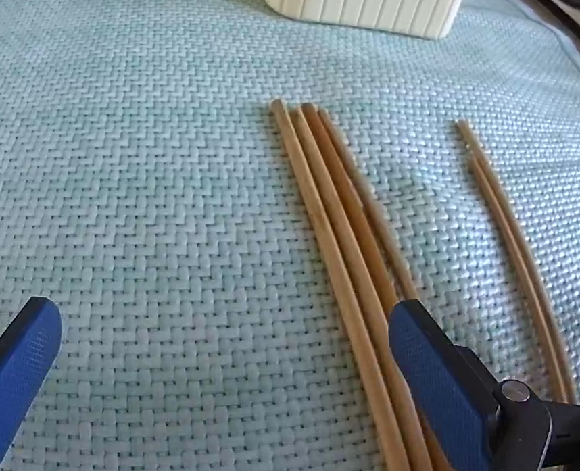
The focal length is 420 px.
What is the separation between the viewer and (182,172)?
0.563 ft

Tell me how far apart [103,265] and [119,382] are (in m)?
0.044

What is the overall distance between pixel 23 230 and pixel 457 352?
15.3cm

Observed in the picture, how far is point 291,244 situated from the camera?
0.534ft

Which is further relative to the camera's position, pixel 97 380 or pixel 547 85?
pixel 547 85

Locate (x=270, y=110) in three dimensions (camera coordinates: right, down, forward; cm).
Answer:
(-0.9, -6.3, 20.6)

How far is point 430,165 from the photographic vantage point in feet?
0.685

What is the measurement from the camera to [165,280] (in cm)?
14.3

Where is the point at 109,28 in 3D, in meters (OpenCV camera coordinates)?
(-0.113, -0.132, 0.224)

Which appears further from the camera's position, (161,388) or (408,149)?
(408,149)

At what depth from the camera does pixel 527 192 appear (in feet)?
0.708

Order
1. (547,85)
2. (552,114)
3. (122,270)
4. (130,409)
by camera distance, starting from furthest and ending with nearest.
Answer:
(547,85), (552,114), (122,270), (130,409)

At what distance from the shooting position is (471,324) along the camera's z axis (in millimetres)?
157

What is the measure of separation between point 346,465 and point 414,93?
0.205 metres

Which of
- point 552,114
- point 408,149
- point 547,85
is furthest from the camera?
point 547,85

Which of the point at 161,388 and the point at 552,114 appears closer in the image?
the point at 161,388

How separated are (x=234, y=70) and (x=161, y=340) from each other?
0.508 feet

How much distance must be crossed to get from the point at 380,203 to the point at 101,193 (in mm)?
120

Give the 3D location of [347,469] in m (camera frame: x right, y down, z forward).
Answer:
(0.021, 0.076, 0.119)

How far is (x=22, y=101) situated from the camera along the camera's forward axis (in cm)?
17.6

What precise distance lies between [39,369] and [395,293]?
4.87 inches

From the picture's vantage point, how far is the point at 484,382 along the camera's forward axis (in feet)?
0.260

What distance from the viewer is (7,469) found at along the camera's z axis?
92 mm
